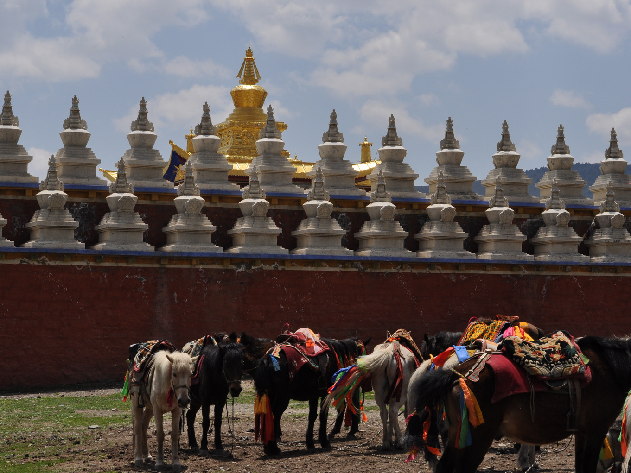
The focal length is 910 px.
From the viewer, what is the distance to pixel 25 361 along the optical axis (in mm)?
21524

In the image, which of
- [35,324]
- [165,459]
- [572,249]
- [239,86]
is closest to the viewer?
[165,459]

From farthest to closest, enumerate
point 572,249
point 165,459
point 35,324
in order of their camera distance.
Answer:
point 572,249, point 35,324, point 165,459

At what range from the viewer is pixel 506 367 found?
10248 mm

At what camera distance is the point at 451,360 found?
39.6ft

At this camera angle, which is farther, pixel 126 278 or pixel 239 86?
pixel 239 86

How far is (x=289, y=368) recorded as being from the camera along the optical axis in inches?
587

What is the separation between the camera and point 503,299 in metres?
25.5

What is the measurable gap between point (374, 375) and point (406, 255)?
987cm

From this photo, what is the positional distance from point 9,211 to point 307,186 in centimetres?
1130

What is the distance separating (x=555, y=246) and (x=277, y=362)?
14.0 m

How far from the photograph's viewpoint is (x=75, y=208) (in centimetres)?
2332

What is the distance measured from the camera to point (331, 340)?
16.4 metres

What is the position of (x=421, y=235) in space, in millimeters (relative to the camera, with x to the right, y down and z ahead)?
(2989, -39, 25532)

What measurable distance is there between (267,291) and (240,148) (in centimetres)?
862

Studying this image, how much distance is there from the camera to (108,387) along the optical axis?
2195 centimetres

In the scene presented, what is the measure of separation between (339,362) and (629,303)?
13820mm

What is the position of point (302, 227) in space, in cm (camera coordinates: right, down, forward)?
(-34, -24, 2455)

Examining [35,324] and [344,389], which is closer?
[344,389]

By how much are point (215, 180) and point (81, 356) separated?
607cm

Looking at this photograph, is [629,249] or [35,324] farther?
[629,249]

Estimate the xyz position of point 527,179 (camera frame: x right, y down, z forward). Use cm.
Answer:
(661, -179, 2821)

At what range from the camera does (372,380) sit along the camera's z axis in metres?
15.1
